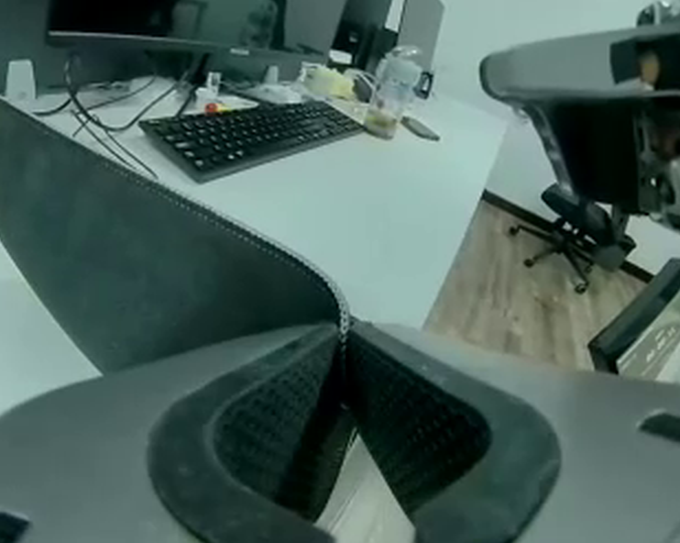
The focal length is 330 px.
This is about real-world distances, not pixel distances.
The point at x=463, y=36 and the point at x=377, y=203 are 257.8 cm apart.
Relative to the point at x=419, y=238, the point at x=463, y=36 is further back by 170.0 cm.
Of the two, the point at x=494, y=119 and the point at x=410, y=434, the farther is the point at x=494, y=119.
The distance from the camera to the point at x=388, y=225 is 38.8 cm.
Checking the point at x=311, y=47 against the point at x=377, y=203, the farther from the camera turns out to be the point at x=311, y=47.
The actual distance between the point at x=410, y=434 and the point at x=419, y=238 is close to 31.4 cm.
